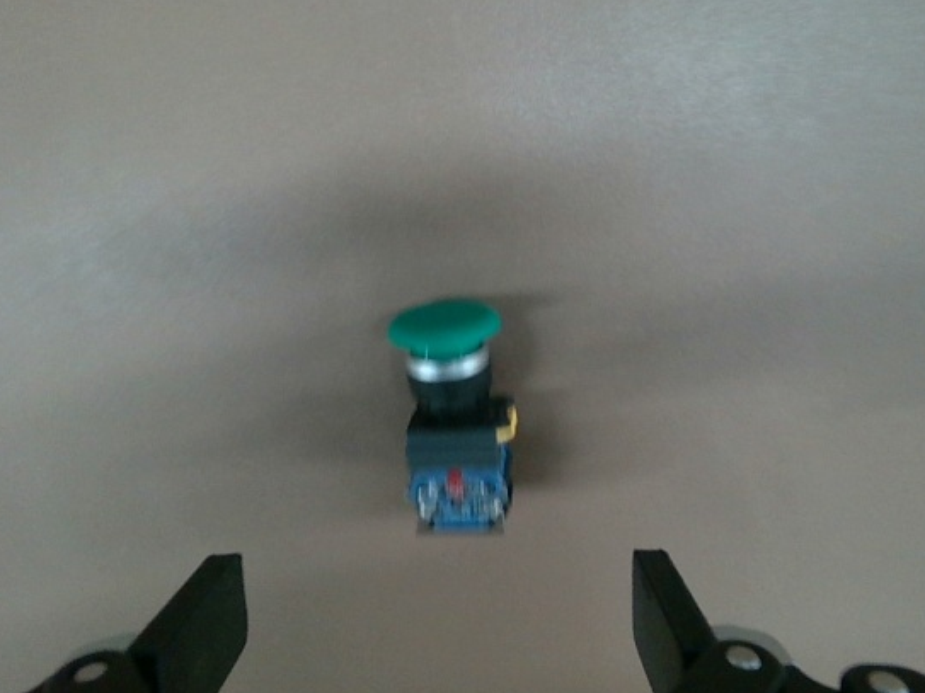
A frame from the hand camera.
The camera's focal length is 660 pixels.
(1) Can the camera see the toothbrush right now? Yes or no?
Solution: no
